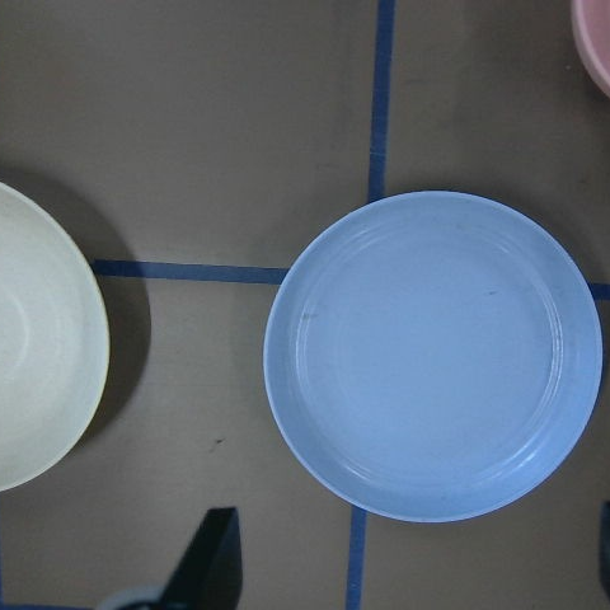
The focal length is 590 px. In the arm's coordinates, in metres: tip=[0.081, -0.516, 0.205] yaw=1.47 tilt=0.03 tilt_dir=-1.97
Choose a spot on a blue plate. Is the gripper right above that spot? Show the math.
Blue plate: pixel (433, 355)
Where the gripper would land: (402, 370)
Error right in the picture ~ 0.020 m
Error up in the picture ~ 0.010 m
Picture right, in the arm's axes = (cos(yaw), sin(yaw)) = (cos(1.47), sin(1.47)) = (0.101, 0.995)
Picture up, in the arm's axes = (-sin(yaw), cos(yaw)) = (-0.995, 0.101)
Move = error right * picture right + error up * picture up = 0.020 * (0.101, 0.995) + 0.010 * (-0.995, 0.101) = (-0.008, 0.021) m
New position = tip + move = (0.081, -0.516) + (-0.008, 0.021) = (0.073, -0.495) m
Distance to move = sqrt((-0.008)**2 + 0.021**2) = 0.022 m
Lined up (within 0.02 m)? 0.022 >= 0.02, so no
